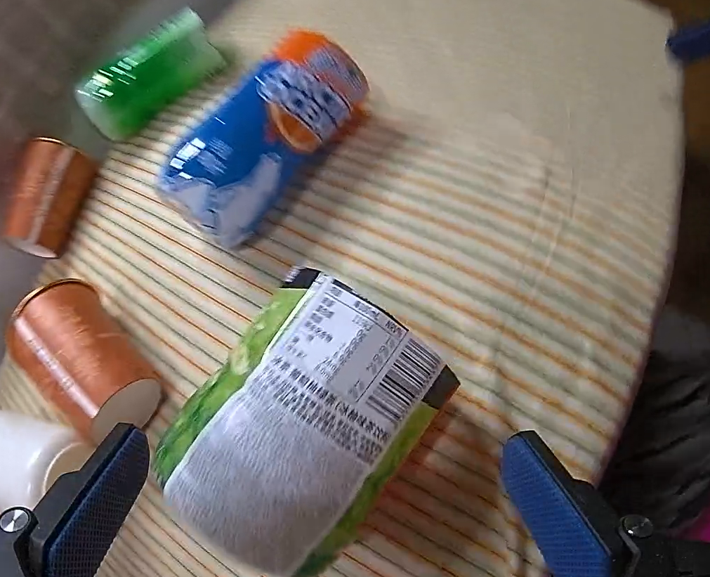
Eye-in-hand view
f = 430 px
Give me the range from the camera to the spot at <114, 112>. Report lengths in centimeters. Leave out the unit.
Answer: 28.0
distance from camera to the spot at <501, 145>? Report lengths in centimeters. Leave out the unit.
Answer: 23.0
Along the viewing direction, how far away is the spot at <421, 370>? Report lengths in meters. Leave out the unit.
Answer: 0.136
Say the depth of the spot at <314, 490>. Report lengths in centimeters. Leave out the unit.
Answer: 12.0
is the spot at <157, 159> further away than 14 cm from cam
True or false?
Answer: true
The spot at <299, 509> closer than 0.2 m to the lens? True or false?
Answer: true
